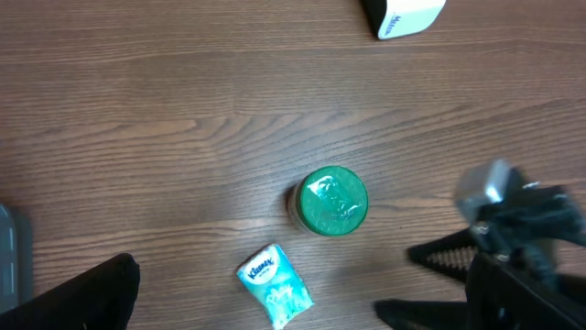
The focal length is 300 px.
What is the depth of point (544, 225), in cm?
16.3
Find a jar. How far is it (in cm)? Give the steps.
Pixel: (328, 198)
Edges: (305, 178), (356, 228)
Apparent span = √((356 − 305)² + (228 − 178)²) = 71 px
Physical span ≈ 6.6 cm
Distance = focal length × physical span ÷ apparent span = 300 × 6.6 ÷ 71 = 27.9 cm
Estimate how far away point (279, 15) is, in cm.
40.1
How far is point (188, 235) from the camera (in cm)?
32.9
